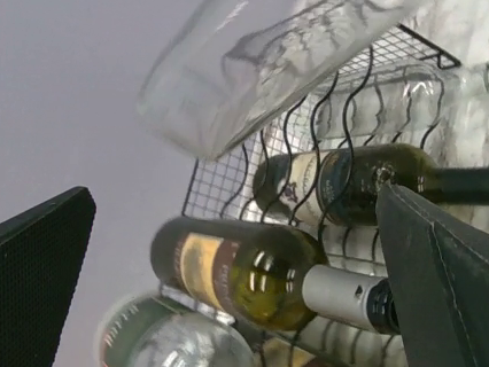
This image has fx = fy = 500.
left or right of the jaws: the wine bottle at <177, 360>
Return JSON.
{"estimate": "left"}
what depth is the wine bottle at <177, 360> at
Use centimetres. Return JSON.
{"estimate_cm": 35.0}
